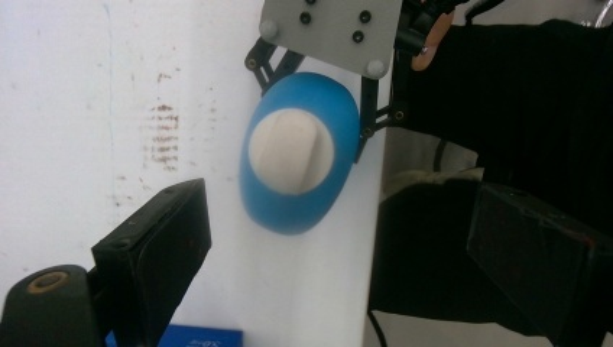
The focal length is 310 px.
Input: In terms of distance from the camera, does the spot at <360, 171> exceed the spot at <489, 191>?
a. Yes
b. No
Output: a. Yes
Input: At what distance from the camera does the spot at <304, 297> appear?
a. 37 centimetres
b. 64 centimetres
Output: a. 37 centimetres
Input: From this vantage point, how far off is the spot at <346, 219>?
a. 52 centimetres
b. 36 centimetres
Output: b. 36 centimetres
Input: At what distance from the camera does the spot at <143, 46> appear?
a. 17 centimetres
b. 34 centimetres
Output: b. 34 centimetres
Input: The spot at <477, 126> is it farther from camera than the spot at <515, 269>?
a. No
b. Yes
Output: b. Yes
